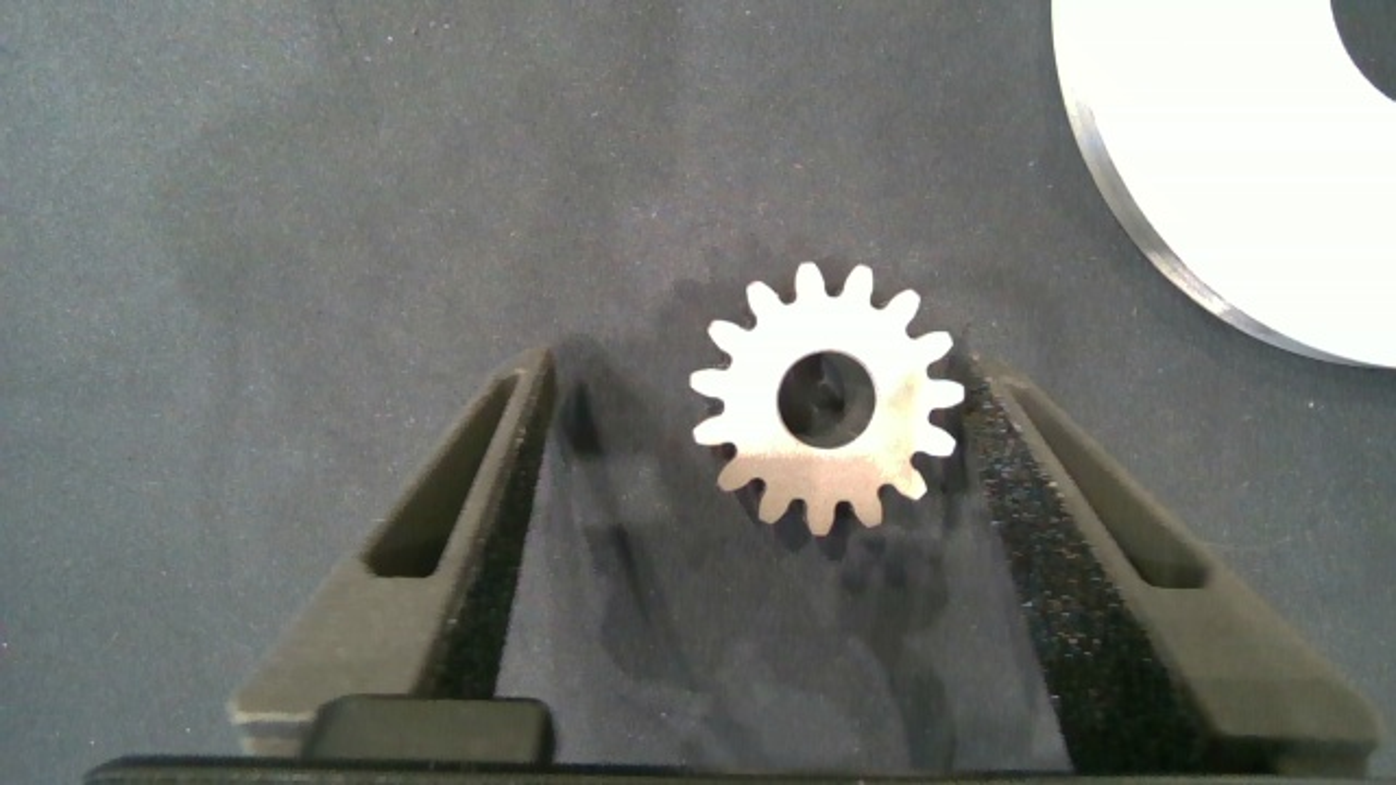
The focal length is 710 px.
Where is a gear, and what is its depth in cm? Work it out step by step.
Location: (832, 467)
Opposite edges: (693, 389), (935, 408)
Span in pixels = sqrt((935 - 693)^2 + (408 - 389)^2) = 243 px
Real span ≈ 3.7 cm
Depth = focal length * real span / span in pixels = 710 * 3.7 / 243 = 10.8 cm
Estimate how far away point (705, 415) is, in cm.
13.5
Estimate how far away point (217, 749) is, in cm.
13.7
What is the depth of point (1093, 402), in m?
0.137
